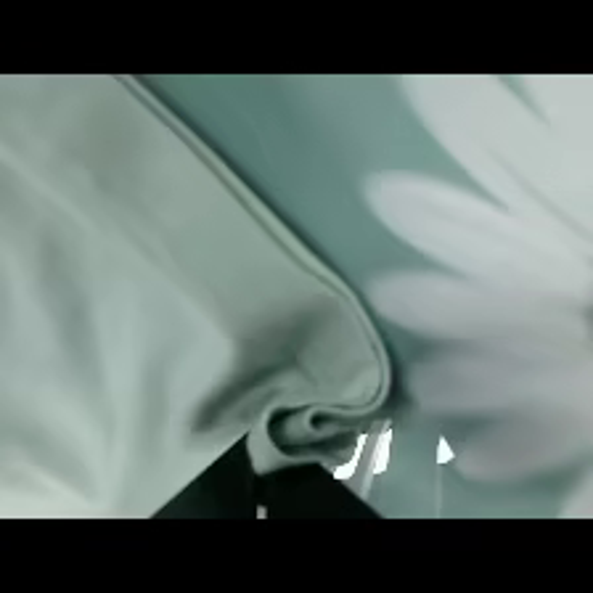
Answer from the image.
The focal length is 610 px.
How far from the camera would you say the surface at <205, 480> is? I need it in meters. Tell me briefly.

The camera sees the surface at <205, 480> at a depth of 0.150 meters.

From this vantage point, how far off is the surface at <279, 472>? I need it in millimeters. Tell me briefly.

From the lens, the surface at <279, 472> is about 163 millimeters away.

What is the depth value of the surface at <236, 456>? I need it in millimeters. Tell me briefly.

In camera coordinates, the surface at <236, 456> has a depth of 168 millimeters.

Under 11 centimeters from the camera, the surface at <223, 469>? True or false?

false

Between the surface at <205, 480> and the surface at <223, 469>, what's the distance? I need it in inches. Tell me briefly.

Measured in 3D, the distance from the surface at <205, 480> to the surface at <223, 469> is 0.3 inches.

